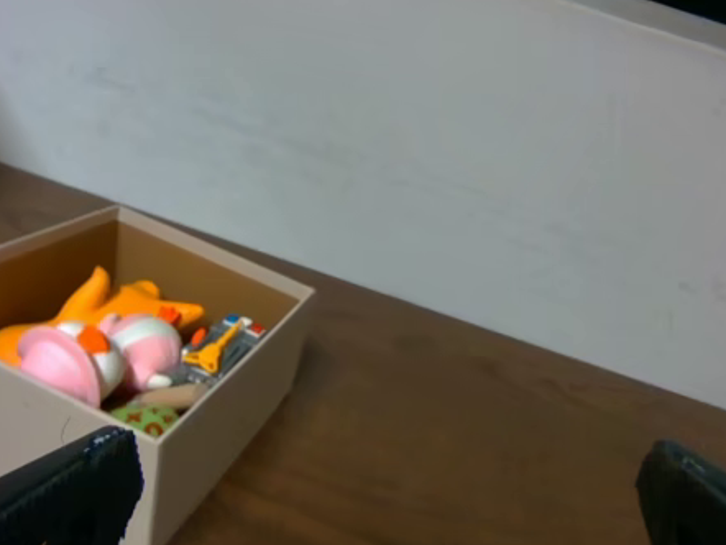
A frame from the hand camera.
Question: how much distance between gripper fingers and the orange toy
In mm, please. Just the number.
Answer: 351

